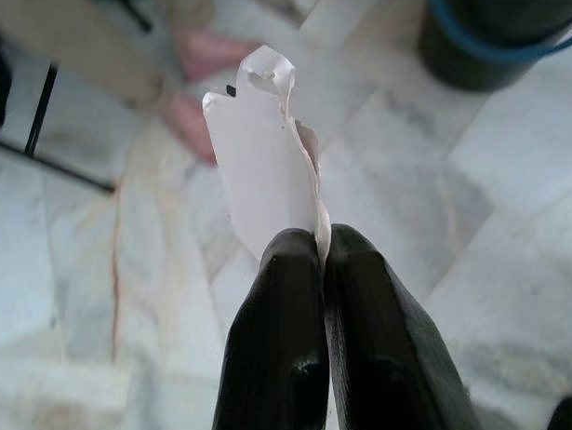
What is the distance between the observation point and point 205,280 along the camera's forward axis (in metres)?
0.75

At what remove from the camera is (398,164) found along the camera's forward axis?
0.74 m

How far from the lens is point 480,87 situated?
74.6 centimetres

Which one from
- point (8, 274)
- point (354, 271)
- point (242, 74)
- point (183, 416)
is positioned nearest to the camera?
point (354, 271)

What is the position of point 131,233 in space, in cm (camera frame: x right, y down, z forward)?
(-32.9, 3.8, 80.6)

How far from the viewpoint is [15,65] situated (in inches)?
37.02

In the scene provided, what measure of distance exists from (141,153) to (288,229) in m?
0.84

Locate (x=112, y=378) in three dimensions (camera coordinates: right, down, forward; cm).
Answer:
(-34.3, 32.1, 74.6)

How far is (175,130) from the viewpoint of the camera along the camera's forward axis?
2.770 feet

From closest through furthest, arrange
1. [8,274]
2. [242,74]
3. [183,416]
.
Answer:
[242,74] < [183,416] < [8,274]

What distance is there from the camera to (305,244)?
0.08m

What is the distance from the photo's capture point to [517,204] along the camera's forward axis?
0.68 metres

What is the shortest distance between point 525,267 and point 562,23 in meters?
0.38

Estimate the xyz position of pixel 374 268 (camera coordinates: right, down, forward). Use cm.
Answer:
(1.6, 1.0, 6.9)

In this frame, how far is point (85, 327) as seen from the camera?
78.5cm

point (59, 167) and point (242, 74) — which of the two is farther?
point (59, 167)

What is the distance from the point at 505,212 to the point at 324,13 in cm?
58.9

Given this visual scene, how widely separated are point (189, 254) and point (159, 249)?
0.223 ft

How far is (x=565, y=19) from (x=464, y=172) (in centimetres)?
27.4

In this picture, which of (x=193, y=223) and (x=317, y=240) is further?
(x=193, y=223)

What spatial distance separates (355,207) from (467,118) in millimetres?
294

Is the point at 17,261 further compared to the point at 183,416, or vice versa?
the point at 17,261

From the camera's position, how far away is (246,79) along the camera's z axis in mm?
107
